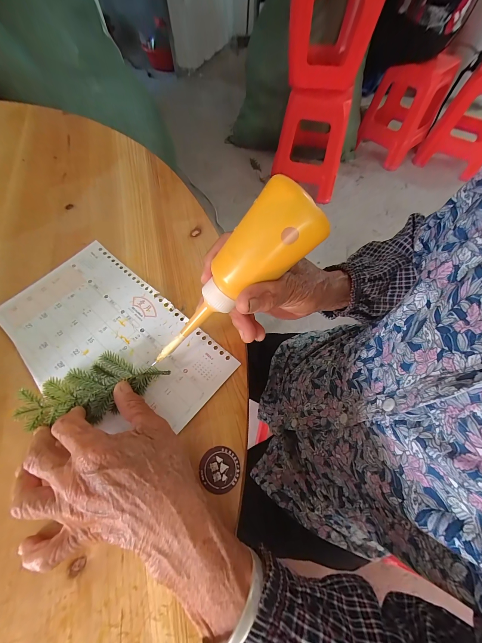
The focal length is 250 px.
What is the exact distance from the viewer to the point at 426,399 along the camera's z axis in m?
0.178

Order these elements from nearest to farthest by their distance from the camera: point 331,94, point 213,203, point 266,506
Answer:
1. point 266,506
2. point 331,94
3. point 213,203

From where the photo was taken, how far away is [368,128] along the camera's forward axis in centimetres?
134.2

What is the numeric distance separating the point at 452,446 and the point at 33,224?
0.518m

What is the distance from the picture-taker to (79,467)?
167mm

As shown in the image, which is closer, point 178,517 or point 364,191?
point 178,517

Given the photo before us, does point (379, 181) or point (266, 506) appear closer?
point (266, 506)

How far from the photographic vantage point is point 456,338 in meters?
0.177

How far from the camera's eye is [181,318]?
0.275m

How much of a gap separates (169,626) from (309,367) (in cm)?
29.6

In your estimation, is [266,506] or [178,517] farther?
[266,506]

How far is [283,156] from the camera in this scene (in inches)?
46.04

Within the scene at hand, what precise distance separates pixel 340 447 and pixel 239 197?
1319 millimetres

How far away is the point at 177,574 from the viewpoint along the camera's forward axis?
15.1cm

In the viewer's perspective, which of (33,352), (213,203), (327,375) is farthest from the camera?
(213,203)

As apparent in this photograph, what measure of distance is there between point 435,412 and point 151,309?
272mm

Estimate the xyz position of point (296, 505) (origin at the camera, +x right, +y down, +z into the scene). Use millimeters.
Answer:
(80, 266, 357)

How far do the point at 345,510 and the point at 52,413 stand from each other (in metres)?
0.339

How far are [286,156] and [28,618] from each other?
4.739 feet

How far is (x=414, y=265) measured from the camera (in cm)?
27.9

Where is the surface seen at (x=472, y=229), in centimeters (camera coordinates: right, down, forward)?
(19.5, -7.8, 20.9)

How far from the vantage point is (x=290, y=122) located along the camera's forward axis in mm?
1024

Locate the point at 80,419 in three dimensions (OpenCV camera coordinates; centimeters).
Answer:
(-12.4, 7.6, 19.2)
